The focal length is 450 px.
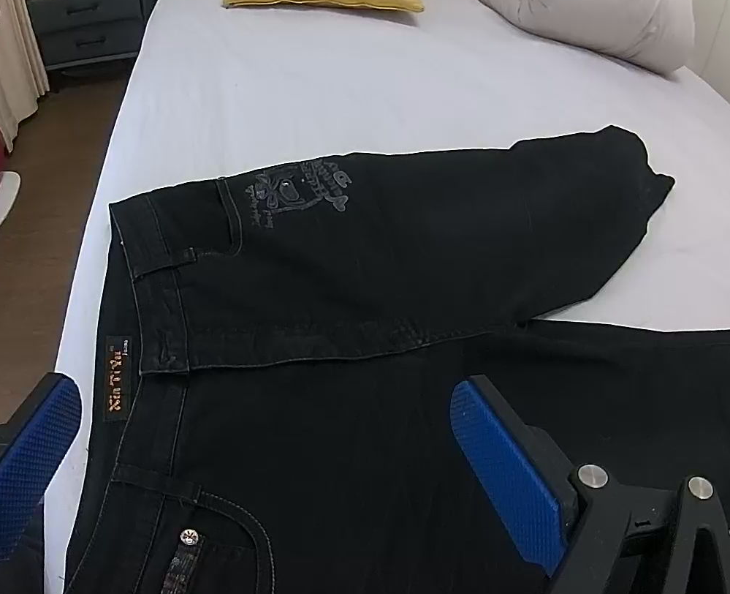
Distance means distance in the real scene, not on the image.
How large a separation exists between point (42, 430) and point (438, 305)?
0.326 m

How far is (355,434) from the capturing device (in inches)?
11.65

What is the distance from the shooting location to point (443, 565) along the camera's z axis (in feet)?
0.833

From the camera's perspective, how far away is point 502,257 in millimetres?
418

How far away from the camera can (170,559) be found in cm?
21.1

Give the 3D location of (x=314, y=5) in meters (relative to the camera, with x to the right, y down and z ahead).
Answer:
(-0.082, -0.625, 0.834)

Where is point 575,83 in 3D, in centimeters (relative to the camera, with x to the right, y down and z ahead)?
(45.0, -40.5, 77.9)

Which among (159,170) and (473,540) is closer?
(473,540)

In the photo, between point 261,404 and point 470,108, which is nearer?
point 261,404

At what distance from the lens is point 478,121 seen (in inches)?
23.86

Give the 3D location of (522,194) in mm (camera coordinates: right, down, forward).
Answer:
(189, -114, 504)

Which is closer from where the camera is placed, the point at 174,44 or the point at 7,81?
the point at 174,44

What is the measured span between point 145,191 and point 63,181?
0.978 m

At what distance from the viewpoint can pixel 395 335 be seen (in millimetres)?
350

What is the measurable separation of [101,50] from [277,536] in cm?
180.0

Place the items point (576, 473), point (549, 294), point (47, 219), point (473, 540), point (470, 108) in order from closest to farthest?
point (576, 473) → point (473, 540) → point (549, 294) → point (470, 108) → point (47, 219)

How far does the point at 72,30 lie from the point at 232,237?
62.52 inches

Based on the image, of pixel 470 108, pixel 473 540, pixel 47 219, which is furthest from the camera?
pixel 47 219

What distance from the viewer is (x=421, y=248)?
1.324ft

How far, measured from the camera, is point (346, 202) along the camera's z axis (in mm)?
422

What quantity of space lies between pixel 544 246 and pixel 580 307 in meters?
0.076

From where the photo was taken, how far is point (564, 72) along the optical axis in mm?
807

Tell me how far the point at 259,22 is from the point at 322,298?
26.63 inches
